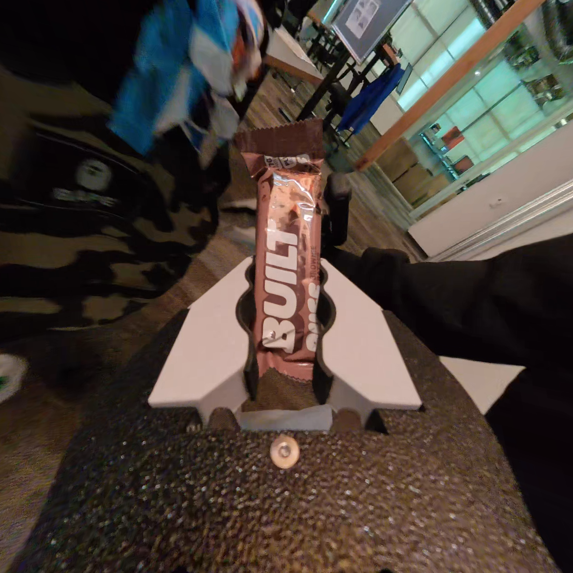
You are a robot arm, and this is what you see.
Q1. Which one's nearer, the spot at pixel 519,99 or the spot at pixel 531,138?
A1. the spot at pixel 531,138

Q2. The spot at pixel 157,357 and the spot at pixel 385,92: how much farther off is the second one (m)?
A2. 2.5 m

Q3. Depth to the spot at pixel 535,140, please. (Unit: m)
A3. 3.4 m

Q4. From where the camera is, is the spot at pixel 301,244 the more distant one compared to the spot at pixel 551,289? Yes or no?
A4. no

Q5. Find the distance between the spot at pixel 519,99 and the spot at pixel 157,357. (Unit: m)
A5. 7.8 m

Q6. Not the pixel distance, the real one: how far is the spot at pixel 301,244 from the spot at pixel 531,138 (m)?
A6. 5.3 m

